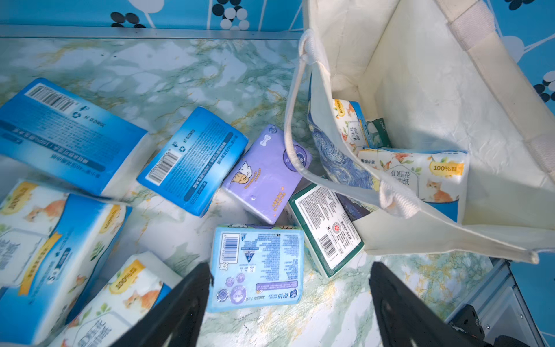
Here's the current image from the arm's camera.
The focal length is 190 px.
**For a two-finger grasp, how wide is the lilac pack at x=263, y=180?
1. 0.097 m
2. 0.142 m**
1

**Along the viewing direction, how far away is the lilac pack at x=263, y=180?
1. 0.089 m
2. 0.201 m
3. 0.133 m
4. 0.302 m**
4

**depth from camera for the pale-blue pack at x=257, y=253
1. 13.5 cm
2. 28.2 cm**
2

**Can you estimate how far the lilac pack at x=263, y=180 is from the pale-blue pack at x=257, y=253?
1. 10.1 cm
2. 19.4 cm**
1

